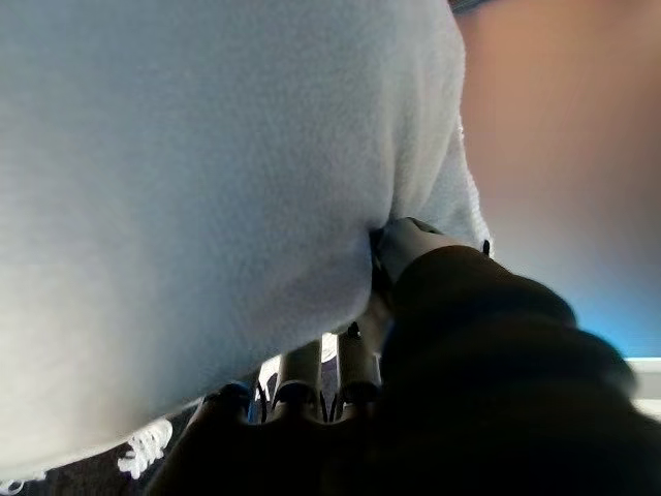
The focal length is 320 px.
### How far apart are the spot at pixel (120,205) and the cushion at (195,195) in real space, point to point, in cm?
1.5 centimetres

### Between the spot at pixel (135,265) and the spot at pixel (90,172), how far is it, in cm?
2.1 centimetres

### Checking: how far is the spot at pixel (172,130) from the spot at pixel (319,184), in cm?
3.4 centimetres

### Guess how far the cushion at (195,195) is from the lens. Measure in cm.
7.1 centimetres

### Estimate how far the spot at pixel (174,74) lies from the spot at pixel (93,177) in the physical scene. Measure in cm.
2.7 centimetres

